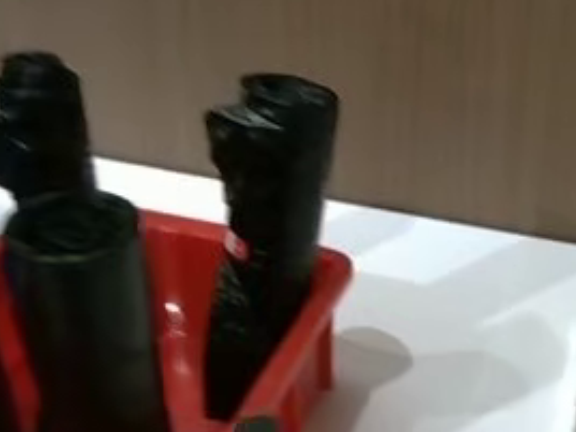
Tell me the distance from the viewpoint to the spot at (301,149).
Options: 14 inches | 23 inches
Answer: 14 inches
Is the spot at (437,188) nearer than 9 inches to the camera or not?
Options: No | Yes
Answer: No
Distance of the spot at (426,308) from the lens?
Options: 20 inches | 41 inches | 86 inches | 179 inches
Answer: 20 inches
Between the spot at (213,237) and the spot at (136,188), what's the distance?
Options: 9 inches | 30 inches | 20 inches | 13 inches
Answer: 9 inches
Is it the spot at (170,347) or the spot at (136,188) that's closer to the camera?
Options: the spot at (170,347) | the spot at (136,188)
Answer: the spot at (170,347)
